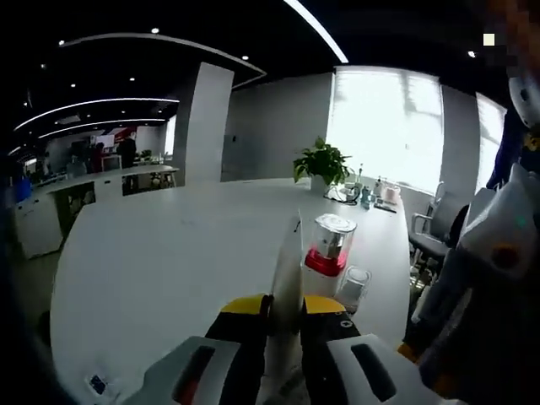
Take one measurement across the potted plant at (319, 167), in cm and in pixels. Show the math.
Actual span: about 31.5 cm
Opposite edges: (303, 155), (341, 182)
Span in the image = sqrt((341 - 303)^2 + (182 - 155)^2) = 47 px
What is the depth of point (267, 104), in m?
2.71
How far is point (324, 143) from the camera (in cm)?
114.1
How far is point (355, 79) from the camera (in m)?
1.90
